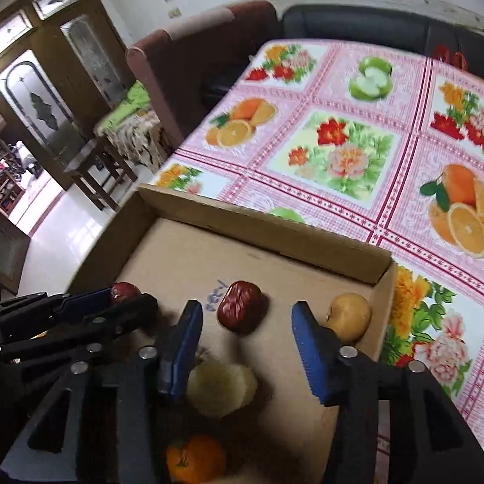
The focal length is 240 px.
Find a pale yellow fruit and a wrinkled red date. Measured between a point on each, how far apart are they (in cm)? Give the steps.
Pale yellow fruit: at (221, 382), depth ≈ 9.9 cm
Wrinkled red date: at (241, 307), depth ≈ 13.2 cm
Gap in the image plane ≈ 3.1 cm
Depth gap = 13.2 - 9.9 = 3.3 cm
Distance = √(gap in the image plane² + depth gap²) = √(3.1² + 3.3²) = 4.5 cm
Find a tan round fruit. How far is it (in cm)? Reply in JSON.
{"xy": [349, 317], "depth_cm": 10.9}
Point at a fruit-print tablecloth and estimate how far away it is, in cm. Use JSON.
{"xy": [355, 151], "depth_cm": 18.6}
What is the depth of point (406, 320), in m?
0.12
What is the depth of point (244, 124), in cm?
24.6
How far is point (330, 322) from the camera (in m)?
0.12
